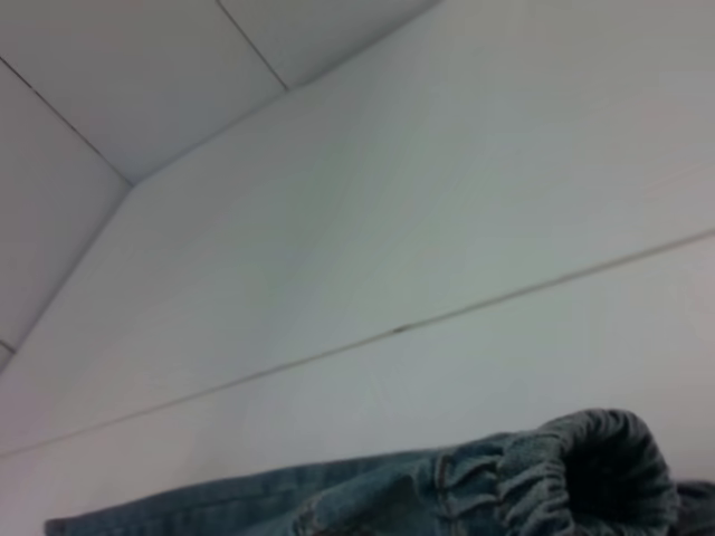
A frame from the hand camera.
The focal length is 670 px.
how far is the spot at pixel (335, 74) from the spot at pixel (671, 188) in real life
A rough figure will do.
Around 64 cm.

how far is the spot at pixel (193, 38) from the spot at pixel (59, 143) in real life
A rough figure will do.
Around 30 cm.

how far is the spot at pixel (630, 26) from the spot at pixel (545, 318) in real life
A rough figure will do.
Around 29 cm.

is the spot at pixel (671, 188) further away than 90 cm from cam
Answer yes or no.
no

